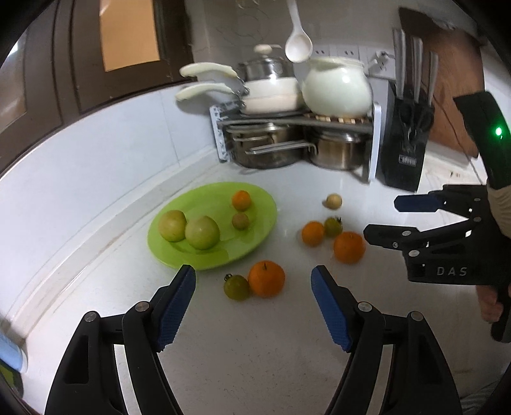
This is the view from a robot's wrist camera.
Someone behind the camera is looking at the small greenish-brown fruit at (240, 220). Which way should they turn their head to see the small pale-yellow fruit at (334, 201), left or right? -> right
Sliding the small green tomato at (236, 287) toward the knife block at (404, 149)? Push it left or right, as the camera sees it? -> right
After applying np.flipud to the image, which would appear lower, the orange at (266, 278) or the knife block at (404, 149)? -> the knife block
